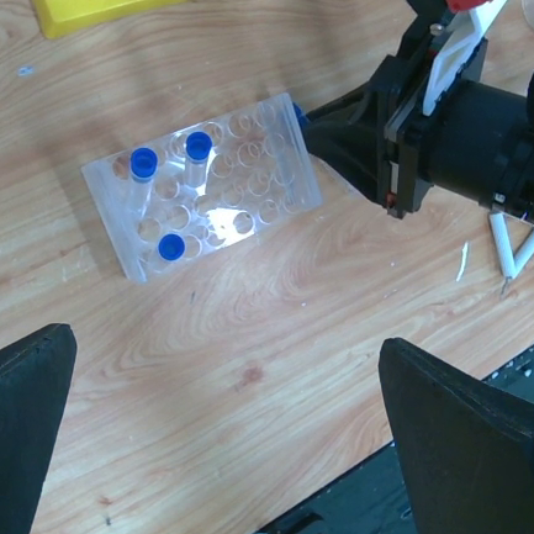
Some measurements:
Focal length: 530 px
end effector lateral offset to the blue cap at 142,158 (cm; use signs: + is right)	-4.2
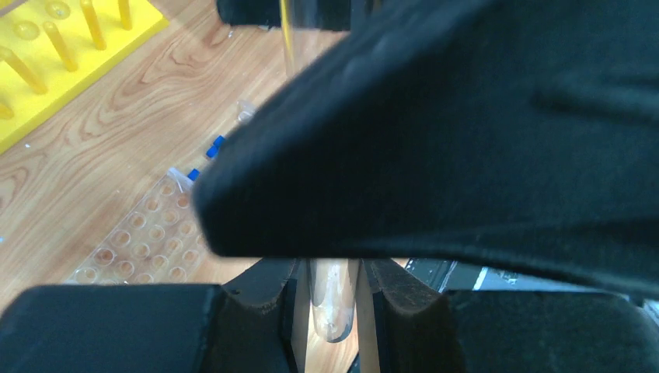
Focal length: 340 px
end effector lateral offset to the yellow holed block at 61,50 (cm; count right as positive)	-23.9
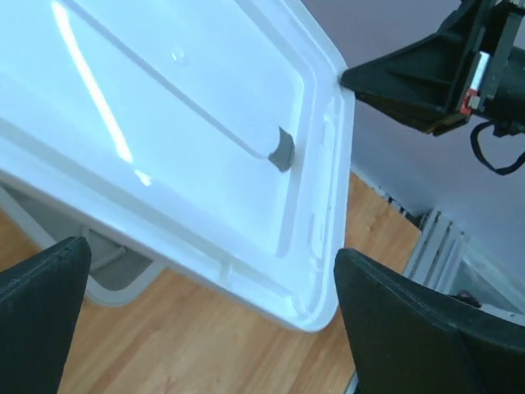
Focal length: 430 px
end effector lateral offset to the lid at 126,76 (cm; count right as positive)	-4.1
